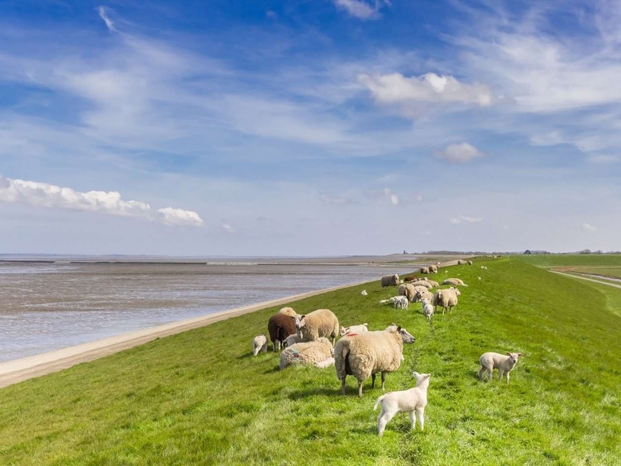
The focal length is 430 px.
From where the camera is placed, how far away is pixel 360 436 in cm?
957

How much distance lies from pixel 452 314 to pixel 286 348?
12.3m

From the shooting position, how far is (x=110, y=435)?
13.4 metres

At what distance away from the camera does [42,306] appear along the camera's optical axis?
197ft

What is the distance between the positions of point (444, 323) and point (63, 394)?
20.1 m

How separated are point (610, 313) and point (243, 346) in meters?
42.3

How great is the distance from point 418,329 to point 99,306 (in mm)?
53488

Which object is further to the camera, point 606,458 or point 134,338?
point 134,338

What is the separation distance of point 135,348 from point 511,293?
33295mm

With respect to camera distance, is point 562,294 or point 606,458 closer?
point 606,458

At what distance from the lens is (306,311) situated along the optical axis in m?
40.8

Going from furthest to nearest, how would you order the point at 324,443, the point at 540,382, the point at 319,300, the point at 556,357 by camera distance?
the point at 319,300 → the point at 556,357 → the point at 540,382 → the point at 324,443

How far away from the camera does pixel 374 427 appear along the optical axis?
32.7 feet

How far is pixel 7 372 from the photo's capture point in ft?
94.9

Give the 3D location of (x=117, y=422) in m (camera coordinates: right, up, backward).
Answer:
(-6.67, -6.54, -14.88)

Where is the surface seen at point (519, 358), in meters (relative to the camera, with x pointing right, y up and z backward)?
(8.60, -5.16, -17.72)

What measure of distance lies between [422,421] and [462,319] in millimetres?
15325

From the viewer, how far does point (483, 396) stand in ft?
42.4

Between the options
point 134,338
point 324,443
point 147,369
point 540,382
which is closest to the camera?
point 324,443

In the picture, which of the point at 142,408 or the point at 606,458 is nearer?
the point at 606,458

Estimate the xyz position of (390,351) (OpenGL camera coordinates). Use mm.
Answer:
(2420, -3562, -12953)

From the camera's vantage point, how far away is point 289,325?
22359 mm

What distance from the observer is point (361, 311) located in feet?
101
